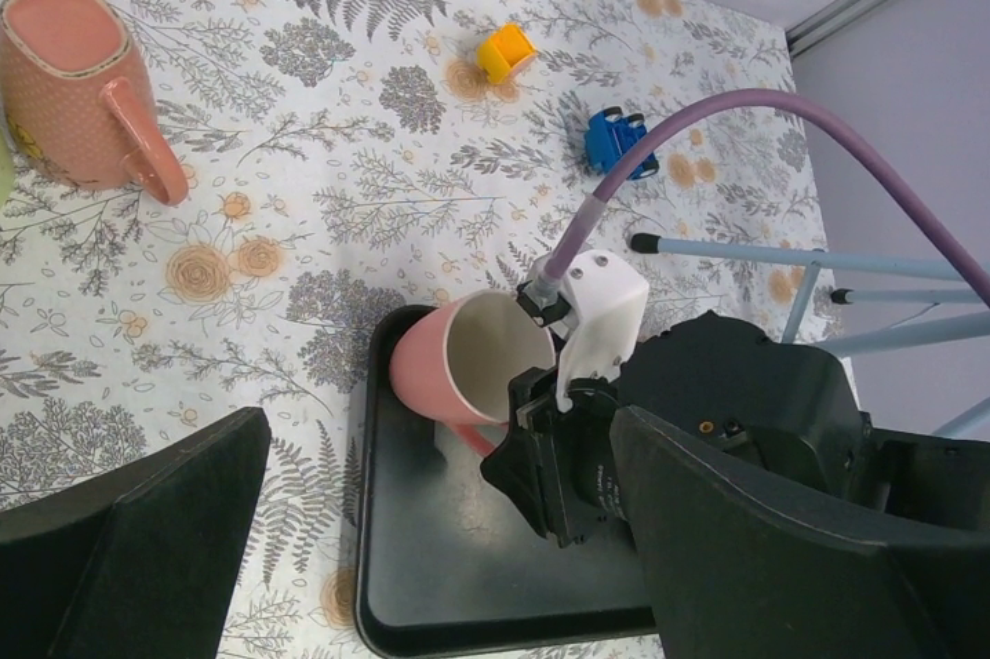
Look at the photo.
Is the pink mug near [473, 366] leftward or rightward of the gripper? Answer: right
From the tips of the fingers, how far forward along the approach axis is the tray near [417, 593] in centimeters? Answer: 4.8
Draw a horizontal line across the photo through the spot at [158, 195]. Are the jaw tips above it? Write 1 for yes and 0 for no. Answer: 0
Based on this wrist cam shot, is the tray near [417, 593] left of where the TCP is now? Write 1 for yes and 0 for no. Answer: 1
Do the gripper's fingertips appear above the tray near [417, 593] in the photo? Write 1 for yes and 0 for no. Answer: 1
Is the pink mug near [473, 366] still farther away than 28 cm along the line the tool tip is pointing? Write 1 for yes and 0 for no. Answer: 0
